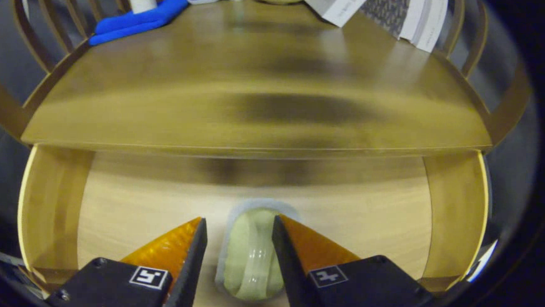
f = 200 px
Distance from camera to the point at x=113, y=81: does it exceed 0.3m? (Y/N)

N

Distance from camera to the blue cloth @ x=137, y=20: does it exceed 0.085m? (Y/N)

Y

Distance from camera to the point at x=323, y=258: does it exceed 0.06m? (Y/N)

Y

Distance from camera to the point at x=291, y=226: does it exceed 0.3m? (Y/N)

N

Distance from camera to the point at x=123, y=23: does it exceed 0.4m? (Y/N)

N

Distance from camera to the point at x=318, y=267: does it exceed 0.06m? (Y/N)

Y

